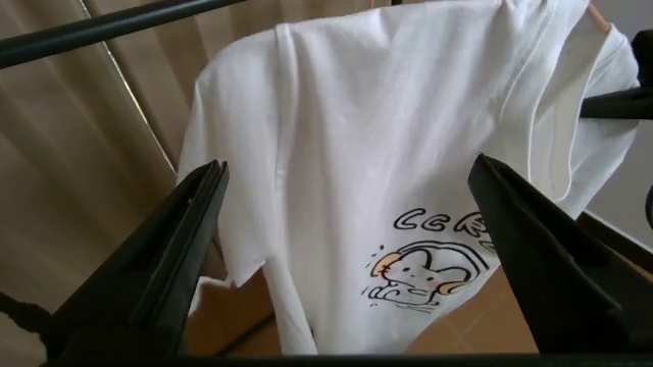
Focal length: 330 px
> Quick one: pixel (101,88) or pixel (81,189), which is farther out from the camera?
Pixel (81,189)
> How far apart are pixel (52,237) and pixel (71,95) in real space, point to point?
0.393 meters
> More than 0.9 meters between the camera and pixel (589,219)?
Yes
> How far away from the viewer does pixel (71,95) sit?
0.639 meters
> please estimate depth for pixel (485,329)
1.232 meters
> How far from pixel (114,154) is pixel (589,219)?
1.798 meters
